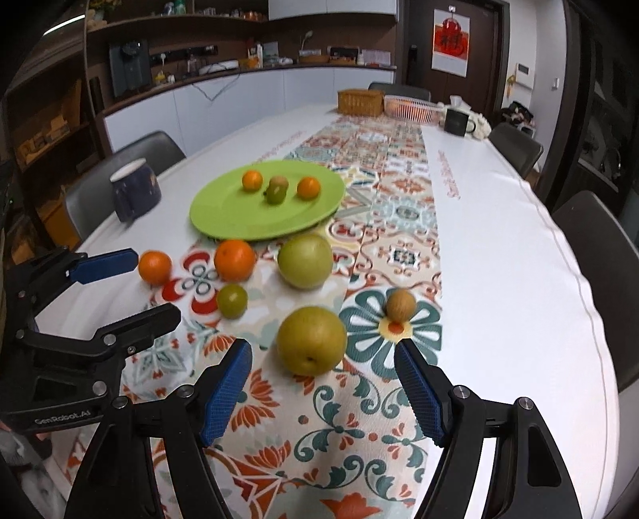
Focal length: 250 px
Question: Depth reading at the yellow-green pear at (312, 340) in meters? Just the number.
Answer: 0.147

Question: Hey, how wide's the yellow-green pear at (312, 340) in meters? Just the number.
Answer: 0.047

